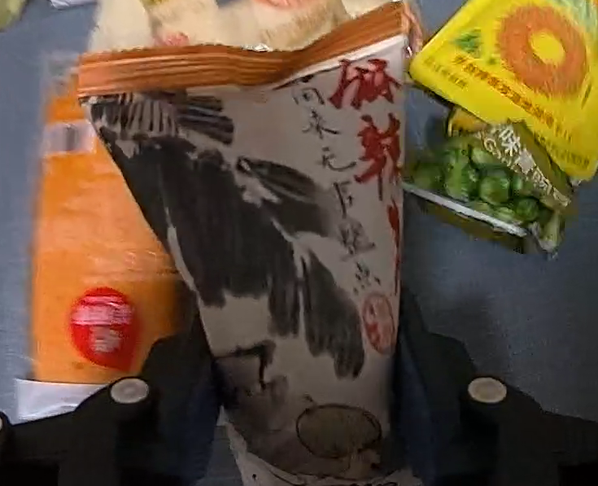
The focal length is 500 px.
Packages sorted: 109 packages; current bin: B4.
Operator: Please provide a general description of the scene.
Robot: Several packages lie on a dark bluish-grey surface, viewed from above. A pale packet with brushwork and red lettering is positioned between two dark gripper fingers, with orange, yellow and green packaging around it.
Operator: Let me know the depth of the yellow sunflower-seed pack at column 539, row 51. I need it in centimetres. Digits only.
Robot: 19.3
Operator: Depth to the green pea pack at column 490, row 190, please. I need it in centimetres. Digits only.
Robot: 16.5
Operator: How far does the camera sit from the surface at column 304, row 104? I need it in centimetres. Digits only.
Robot: 8.4
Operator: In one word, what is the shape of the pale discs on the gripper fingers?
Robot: Round
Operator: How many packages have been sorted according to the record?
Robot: The record states that 109 packages have been sorted.
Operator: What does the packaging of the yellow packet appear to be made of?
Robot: Thin, glossy plastic film
